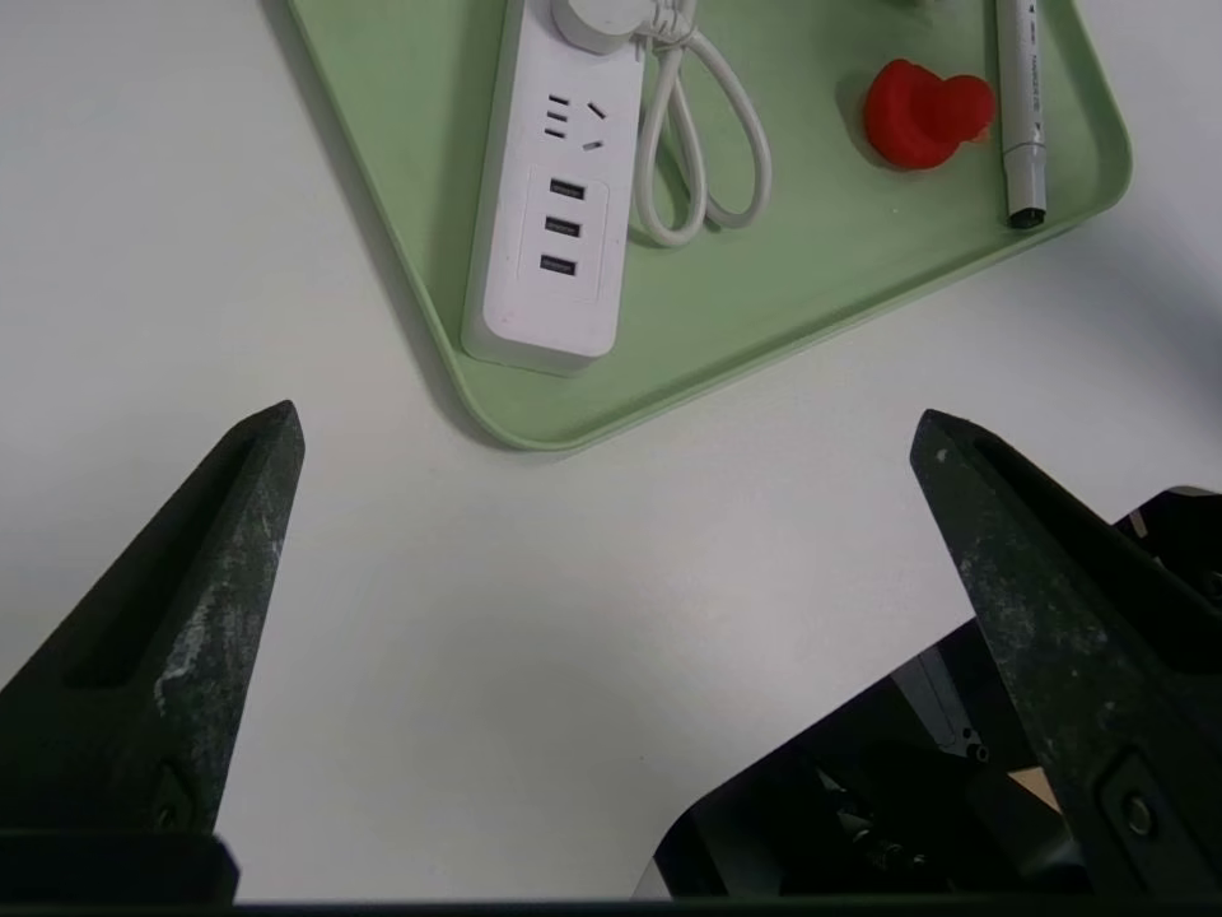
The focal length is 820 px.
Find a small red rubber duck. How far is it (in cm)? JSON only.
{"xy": [929, 112], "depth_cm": 34.8}
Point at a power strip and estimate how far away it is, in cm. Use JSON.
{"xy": [561, 148], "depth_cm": 28.4}
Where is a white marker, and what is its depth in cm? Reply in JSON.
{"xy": [1013, 135], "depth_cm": 38.8}
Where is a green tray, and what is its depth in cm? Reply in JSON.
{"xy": [872, 233], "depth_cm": 36.3}
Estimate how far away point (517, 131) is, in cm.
27.9
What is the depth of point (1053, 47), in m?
0.417
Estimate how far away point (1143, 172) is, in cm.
43.1
